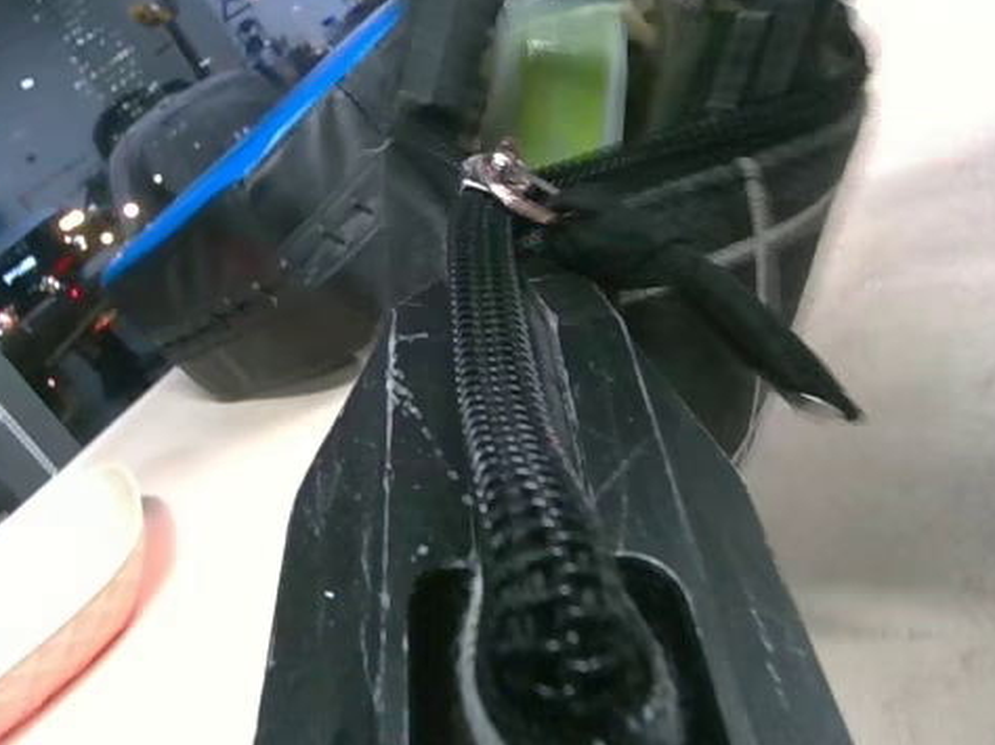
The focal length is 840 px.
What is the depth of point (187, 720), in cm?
26.1
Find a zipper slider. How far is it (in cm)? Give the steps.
Location: (498, 173)
Edge pixels: (471, 156), (552, 196)
Apparent size = √((552 − 471)² + (196 − 156)²) = 90 px
Actual size ≈ 1.1 cm
Depth = focal length × actual size / apparent size = 840 × 1.1 / 90 = 10.3 cm
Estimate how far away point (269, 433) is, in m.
0.419
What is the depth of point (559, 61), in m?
0.122
